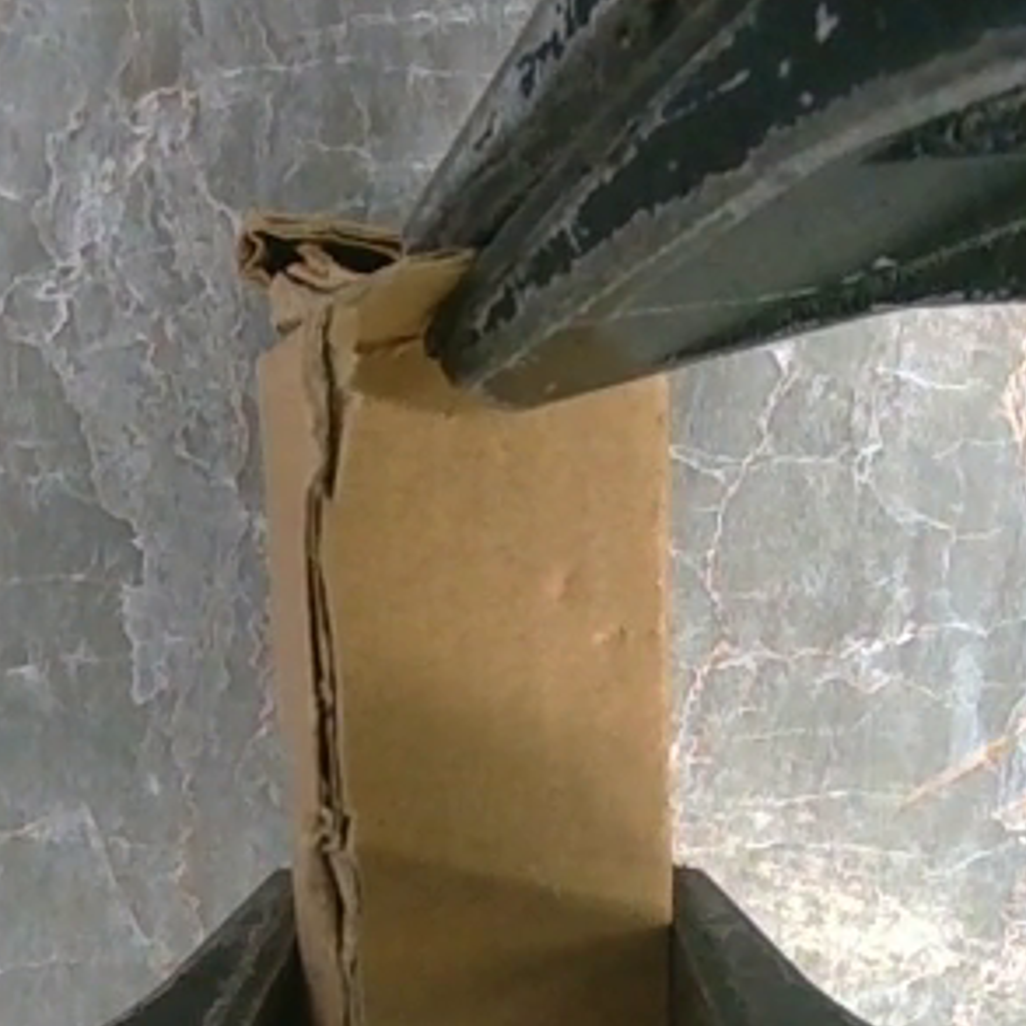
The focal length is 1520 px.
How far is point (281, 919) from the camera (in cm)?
12.7
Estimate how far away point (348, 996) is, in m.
0.12
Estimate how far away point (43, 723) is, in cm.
25.4
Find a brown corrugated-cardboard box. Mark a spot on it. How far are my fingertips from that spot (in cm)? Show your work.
Where the fingertips would meet: pixel (487, 898), depth ≈ 14.9 cm
Brown corrugated-cardboard box: pixel (467, 520), depth ≈ 11.3 cm
Forward = object depth - fingertip depth = 11.3 - 14.9 = -3.6 cm
Right of the fingertips ≈ -0.1 cm
Down from the fingertips ≈ -3.3 cm
Distance = √(forward² + right² + down²) = √((-3.6)² + (-0.1)² + (-3.3)²) = 4.9 cm
